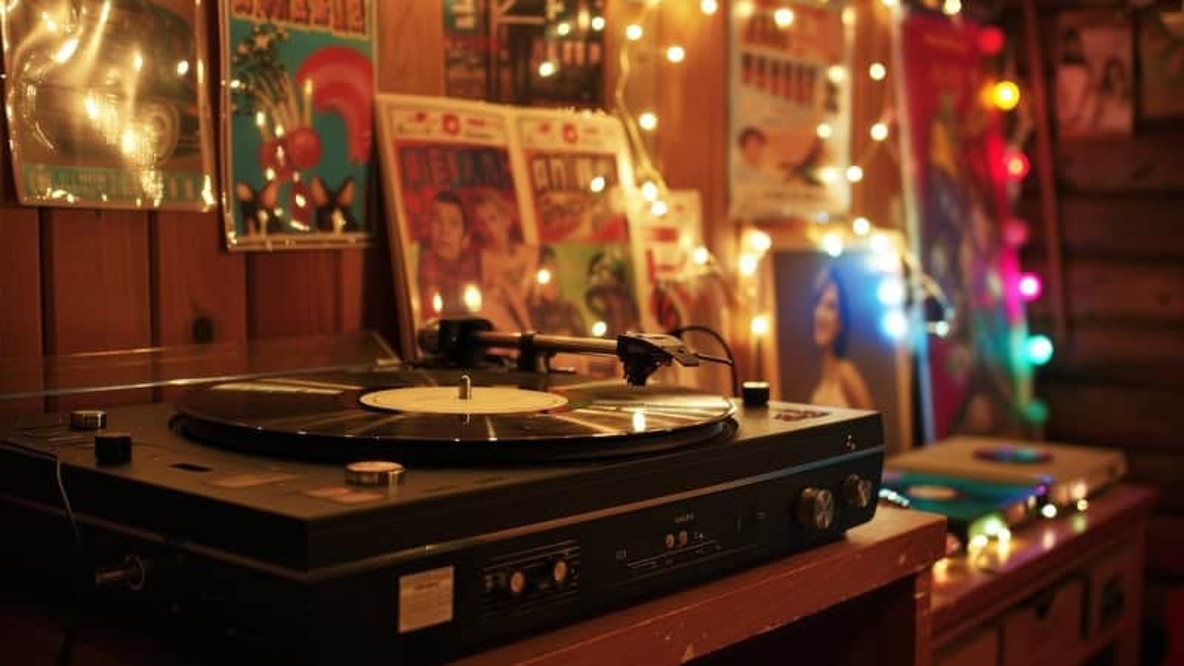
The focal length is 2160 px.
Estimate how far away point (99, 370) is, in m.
1.220
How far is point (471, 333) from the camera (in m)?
1.315
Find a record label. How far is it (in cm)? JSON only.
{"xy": [463, 404], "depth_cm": 114.8}
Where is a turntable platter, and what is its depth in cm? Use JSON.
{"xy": [450, 418], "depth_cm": 110.1}
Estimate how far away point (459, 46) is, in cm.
141.6
